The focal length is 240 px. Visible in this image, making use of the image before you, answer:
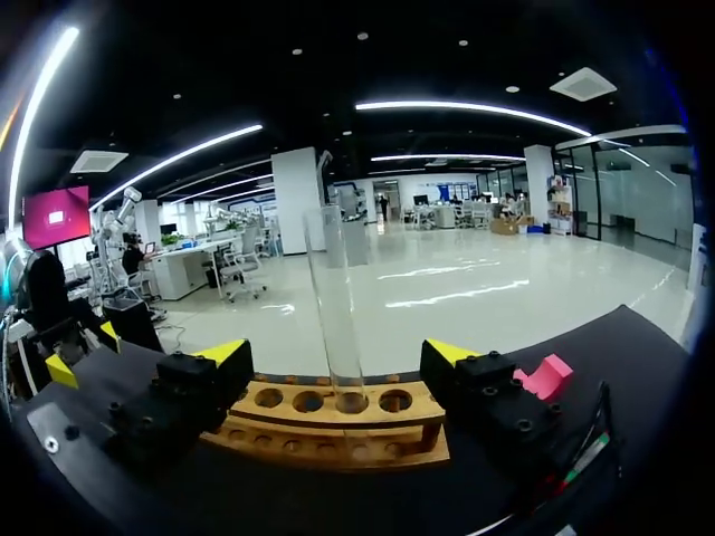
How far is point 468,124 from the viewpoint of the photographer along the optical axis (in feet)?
12.640

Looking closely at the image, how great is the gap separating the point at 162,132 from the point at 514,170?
7.884m

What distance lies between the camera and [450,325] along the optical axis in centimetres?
175.8

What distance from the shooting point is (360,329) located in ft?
6.276

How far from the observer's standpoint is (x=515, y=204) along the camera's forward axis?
489.7cm

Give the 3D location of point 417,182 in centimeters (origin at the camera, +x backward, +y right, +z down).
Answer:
(-528.1, 177.8, -186.9)

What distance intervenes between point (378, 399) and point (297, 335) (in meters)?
1.898

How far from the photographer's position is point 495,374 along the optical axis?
5.9 centimetres

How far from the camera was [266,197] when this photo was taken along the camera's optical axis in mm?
5292

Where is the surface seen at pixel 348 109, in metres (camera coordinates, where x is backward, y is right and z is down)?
(-3.238, 0.076, -2.410)

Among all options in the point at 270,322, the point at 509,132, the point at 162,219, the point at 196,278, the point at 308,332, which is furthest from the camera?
the point at 162,219

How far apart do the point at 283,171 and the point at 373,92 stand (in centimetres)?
269.8

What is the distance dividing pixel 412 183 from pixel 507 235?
8.783 ft

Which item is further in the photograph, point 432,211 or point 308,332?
point 432,211

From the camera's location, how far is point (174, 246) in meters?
3.332

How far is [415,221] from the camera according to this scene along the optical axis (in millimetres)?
5525

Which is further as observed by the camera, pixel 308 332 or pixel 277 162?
pixel 277 162

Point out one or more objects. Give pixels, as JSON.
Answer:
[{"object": "small pink block", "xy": [544, 375]}]
